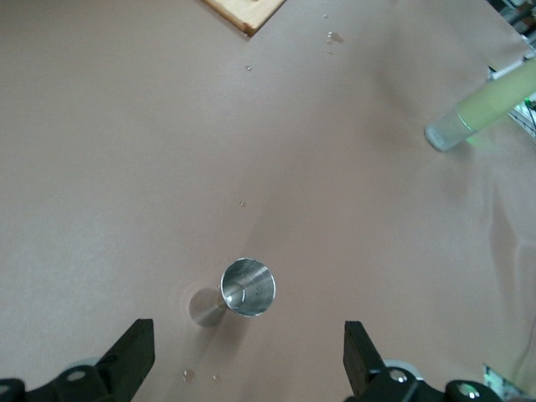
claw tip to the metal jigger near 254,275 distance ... 12.2cm
